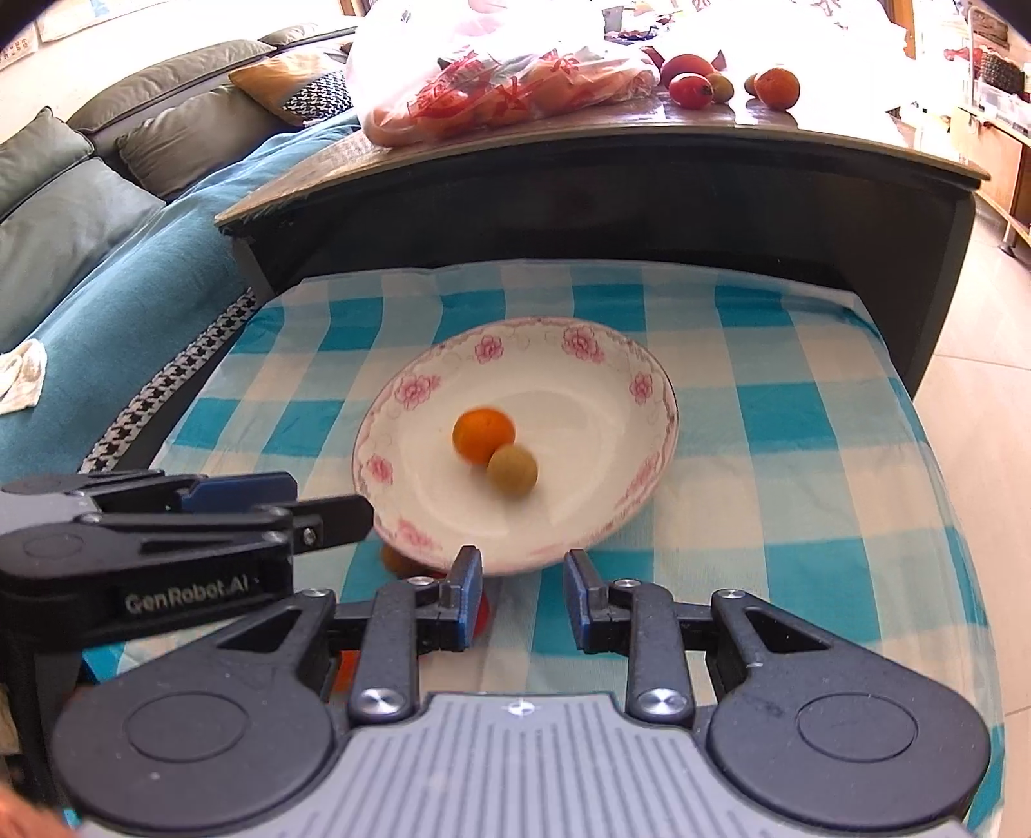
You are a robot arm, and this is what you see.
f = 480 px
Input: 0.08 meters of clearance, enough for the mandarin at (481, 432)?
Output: Yes
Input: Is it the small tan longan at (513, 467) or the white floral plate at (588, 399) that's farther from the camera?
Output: The white floral plate
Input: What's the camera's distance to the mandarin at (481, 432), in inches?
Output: Around 10.2 inches
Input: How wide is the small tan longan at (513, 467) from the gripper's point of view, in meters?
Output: Around 0.027 meters
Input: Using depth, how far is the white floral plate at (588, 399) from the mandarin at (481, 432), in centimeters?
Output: Around 7.2 centimeters
